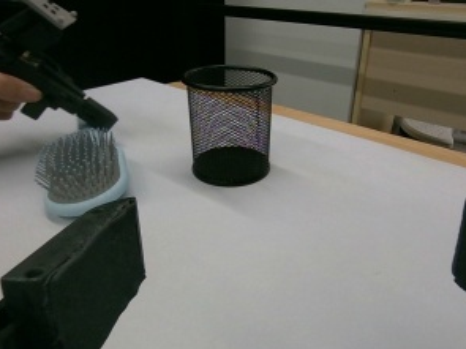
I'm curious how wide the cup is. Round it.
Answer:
Around 7 centimetres across.
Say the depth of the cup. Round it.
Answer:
Approximately 31 centimetres.
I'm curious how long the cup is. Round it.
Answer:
Roughly 12 centimetres.
